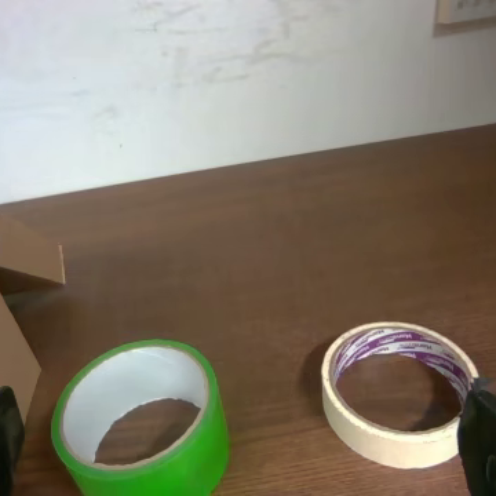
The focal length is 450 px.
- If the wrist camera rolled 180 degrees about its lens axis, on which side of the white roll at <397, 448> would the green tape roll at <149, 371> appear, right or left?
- Right
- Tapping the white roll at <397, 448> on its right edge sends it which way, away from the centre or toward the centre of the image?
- Toward the centre
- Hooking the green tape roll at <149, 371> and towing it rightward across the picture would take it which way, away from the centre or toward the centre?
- Toward the centre
